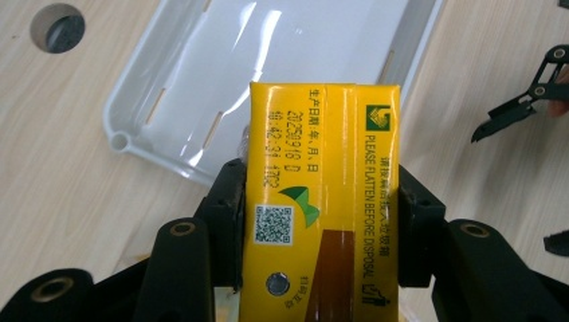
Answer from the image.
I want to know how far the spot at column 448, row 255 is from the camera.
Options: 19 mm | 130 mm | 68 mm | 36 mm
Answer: 68 mm
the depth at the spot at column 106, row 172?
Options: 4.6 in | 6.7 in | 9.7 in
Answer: 9.7 in
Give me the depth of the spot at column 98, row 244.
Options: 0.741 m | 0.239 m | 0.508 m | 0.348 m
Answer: 0.239 m
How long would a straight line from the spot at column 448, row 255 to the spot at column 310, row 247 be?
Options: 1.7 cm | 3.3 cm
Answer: 3.3 cm
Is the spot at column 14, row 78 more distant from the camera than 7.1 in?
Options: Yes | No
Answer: Yes
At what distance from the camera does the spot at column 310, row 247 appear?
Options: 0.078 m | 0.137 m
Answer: 0.078 m
